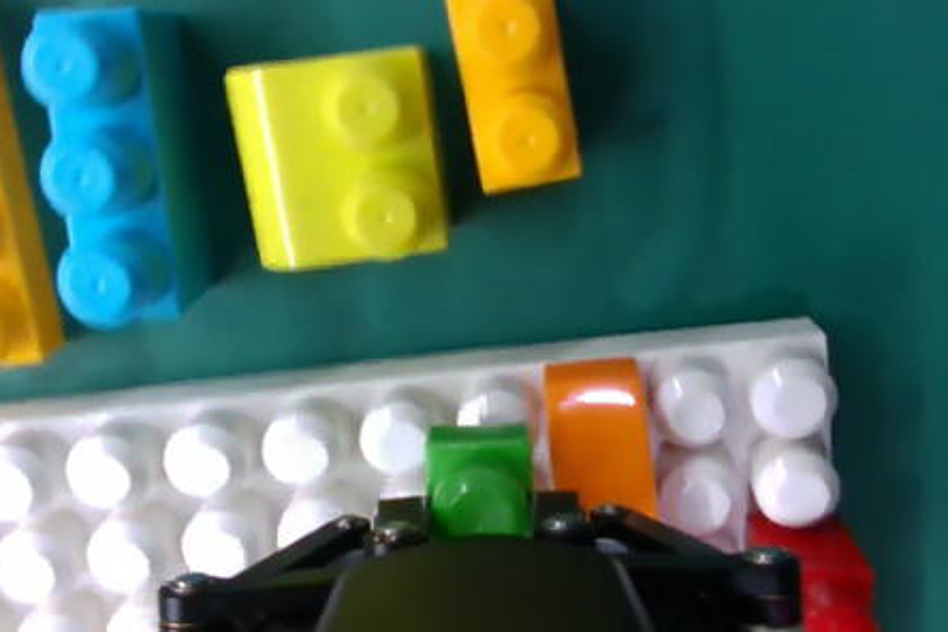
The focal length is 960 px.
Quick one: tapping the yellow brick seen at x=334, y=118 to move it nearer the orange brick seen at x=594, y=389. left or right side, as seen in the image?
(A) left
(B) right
A
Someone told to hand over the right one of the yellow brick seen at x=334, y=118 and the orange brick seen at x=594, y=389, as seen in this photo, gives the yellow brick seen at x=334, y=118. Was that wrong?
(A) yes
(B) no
A
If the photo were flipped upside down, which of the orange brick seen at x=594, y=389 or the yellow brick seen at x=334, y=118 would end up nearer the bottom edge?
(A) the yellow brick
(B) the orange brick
A
